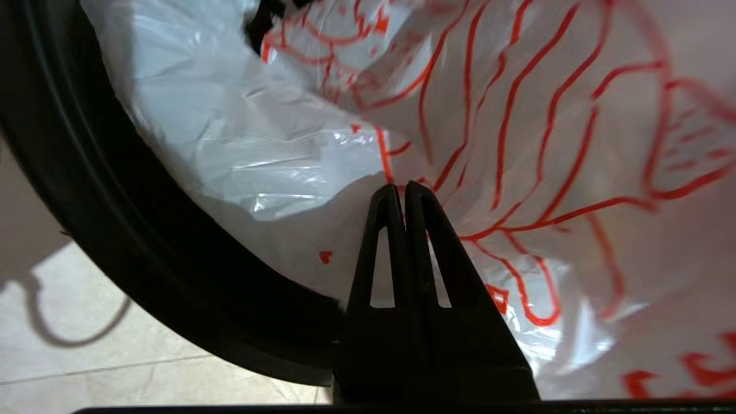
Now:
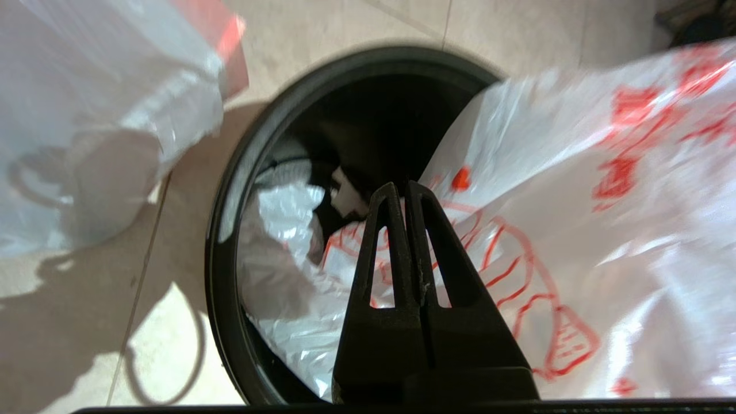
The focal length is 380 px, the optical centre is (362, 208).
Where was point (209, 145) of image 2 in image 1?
out of view
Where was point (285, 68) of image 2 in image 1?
out of view
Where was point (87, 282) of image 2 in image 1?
out of view
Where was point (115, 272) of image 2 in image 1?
out of view
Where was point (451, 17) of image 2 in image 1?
out of view
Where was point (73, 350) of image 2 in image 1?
out of view
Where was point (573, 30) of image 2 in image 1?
out of view
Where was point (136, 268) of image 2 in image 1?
out of view
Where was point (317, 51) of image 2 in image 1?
out of view
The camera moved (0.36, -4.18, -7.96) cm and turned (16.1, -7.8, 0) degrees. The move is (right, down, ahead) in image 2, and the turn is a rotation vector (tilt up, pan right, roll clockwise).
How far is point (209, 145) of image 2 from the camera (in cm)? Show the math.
Same point in image 1: out of view, so can't triangulate
Estimated depth ≈ 43.1 cm
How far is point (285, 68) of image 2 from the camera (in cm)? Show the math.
Same point in image 1: out of view, so can't triangulate
Estimated depth ≈ 47.5 cm
